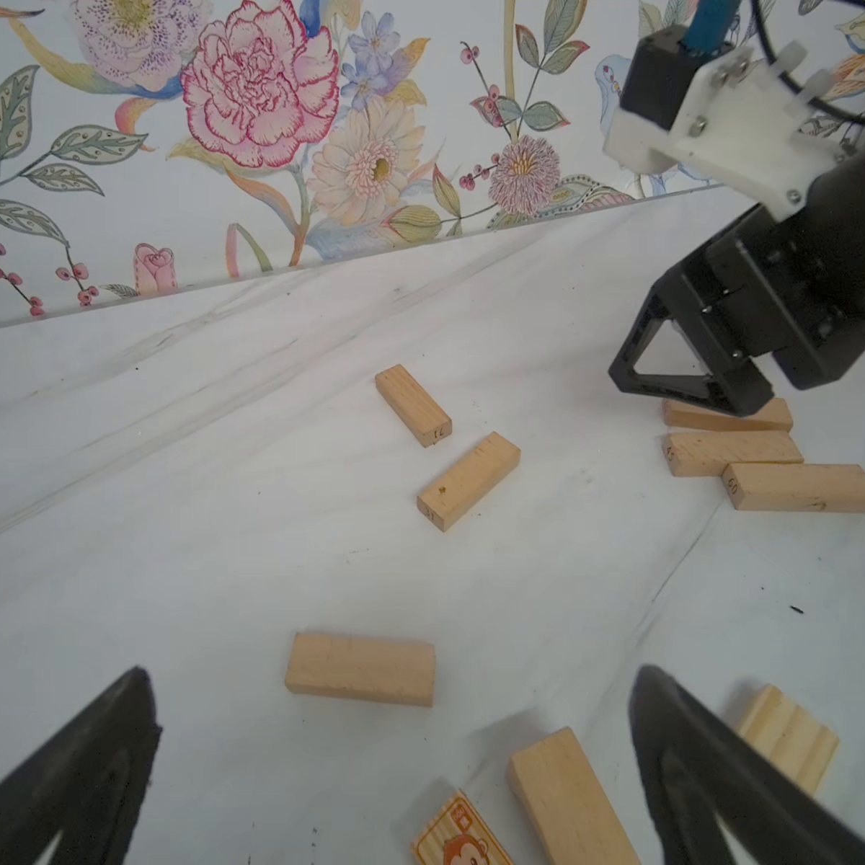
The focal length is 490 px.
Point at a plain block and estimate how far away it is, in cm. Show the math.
Position in the image: (350, 668)
Edges: (290, 661), (434, 676)
Apparent size = sqrt((434 - 290)^2 + (676 - 661)^2) = 145 px
Actual size ≈ 7.4 cm
Depth = focal length * actual size / apparent size = 490 * 7.4 / 145 = 25.0 cm
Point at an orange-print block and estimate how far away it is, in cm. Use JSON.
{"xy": [466, 827], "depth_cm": 20.0}
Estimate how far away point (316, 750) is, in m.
0.24
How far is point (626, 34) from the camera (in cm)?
52.7
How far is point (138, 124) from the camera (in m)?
0.48
